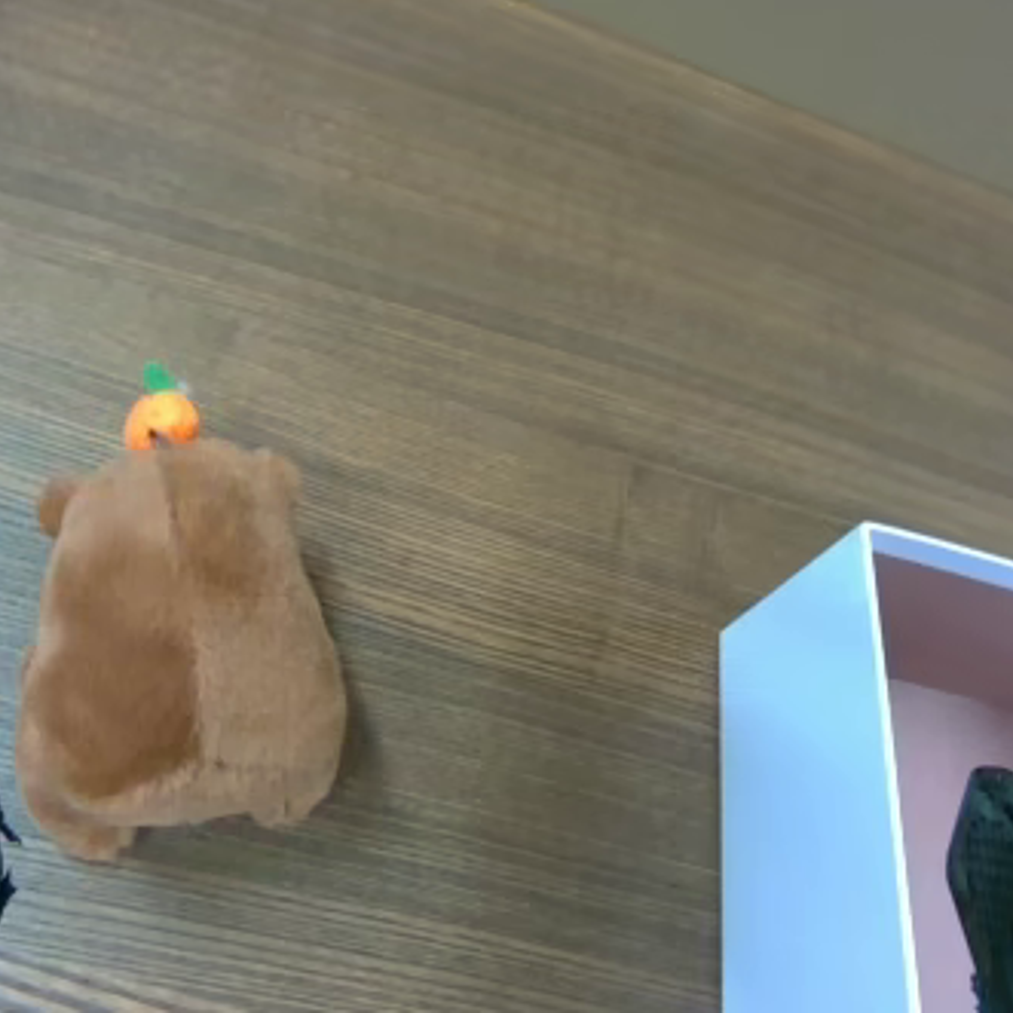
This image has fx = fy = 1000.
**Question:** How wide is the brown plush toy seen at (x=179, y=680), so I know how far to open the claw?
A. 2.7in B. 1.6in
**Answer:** A.

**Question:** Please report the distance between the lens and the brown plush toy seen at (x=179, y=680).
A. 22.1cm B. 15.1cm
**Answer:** A.

